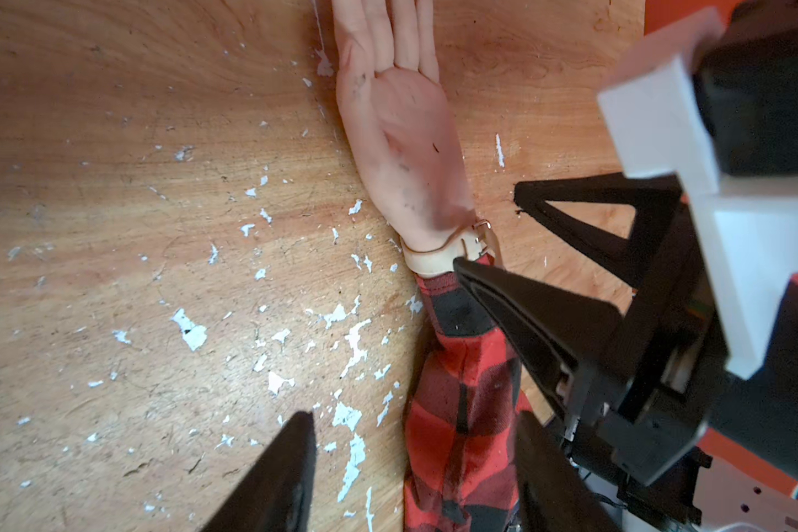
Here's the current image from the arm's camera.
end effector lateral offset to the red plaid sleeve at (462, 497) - right by 1.3 inches
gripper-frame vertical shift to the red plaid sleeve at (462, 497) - down by 6.6 inches
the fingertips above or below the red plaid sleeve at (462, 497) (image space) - above
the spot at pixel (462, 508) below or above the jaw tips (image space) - below
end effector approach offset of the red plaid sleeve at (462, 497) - 2.9 inches
